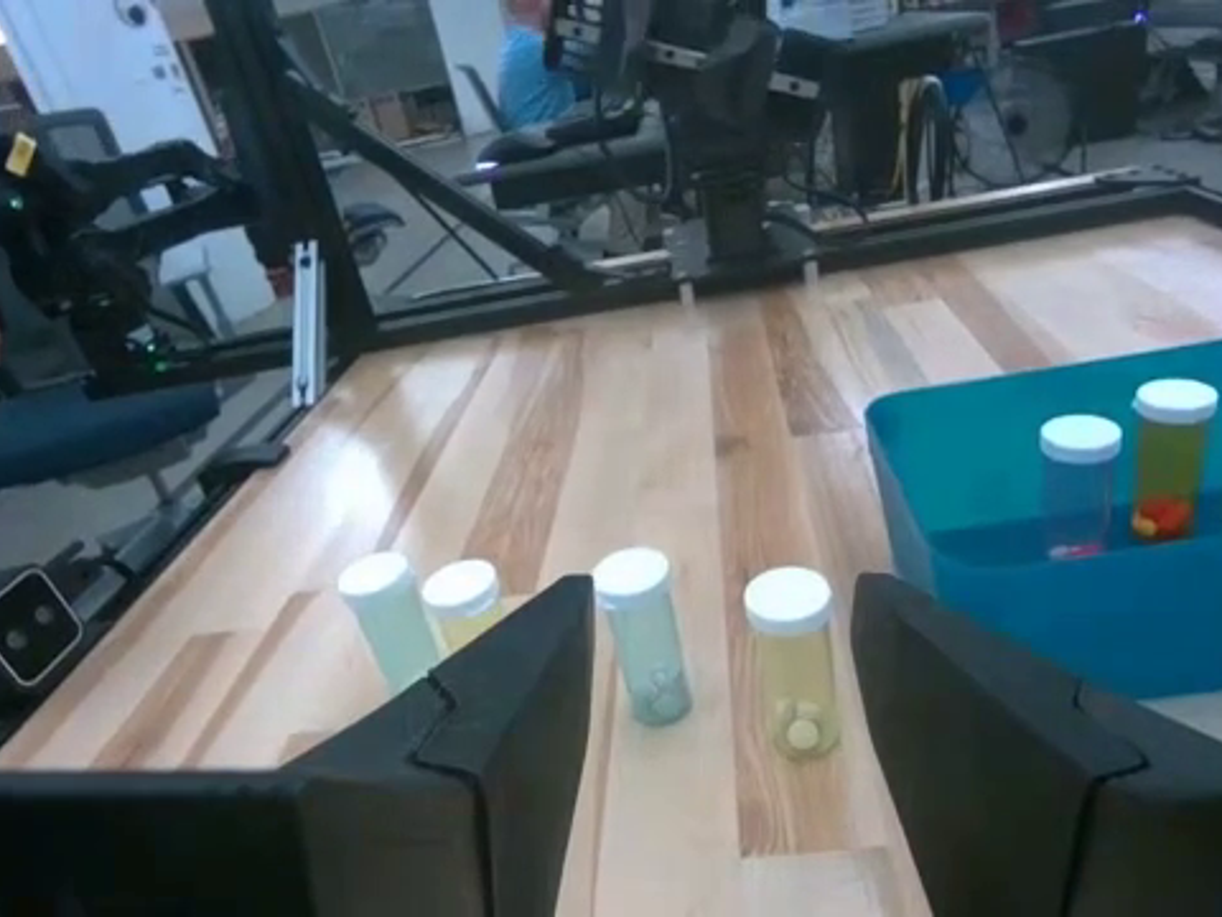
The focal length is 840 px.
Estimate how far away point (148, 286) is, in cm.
78.3
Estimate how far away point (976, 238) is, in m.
0.72
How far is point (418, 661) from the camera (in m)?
0.32
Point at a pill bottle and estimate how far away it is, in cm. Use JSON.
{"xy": [787, 594], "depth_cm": 25.3}
